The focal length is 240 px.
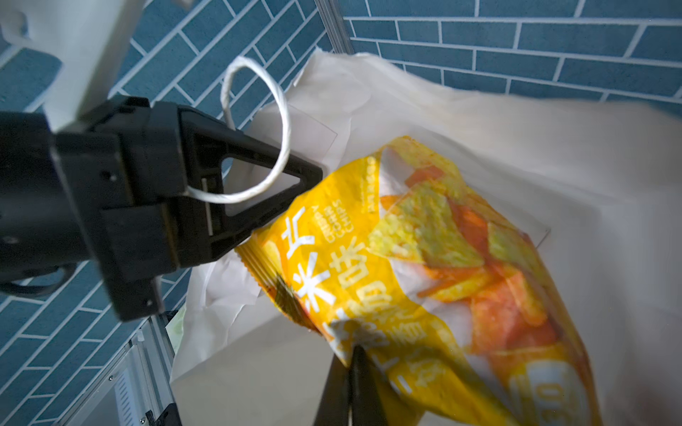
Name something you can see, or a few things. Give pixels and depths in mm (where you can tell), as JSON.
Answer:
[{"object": "yellow packet", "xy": [425, 276], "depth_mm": 74}, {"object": "white cord handle", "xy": [284, 121]}]

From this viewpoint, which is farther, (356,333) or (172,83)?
(172,83)

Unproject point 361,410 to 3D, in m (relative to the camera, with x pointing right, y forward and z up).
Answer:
(0.004, 0.064, -0.047)

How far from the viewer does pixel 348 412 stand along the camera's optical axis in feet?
0.218

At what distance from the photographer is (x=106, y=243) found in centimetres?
8.5

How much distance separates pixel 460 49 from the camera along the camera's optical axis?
1.376 ft

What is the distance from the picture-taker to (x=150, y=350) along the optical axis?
50.7cm

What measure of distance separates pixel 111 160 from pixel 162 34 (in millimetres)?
439

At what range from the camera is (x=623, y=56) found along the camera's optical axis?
0.294 meters

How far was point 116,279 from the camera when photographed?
89 mm

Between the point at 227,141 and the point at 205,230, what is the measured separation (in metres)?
0.043

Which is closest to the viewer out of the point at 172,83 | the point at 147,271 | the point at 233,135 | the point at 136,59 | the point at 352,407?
the point at 352,407

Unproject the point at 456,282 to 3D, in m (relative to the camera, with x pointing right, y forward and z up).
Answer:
(0.034, 0.074, -0.017)

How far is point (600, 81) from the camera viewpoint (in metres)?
0.327

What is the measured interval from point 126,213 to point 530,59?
50.4 centimetres

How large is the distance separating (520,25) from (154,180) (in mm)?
472

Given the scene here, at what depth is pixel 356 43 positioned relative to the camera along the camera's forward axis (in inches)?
22.45

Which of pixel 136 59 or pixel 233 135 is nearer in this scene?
pixel 233 135
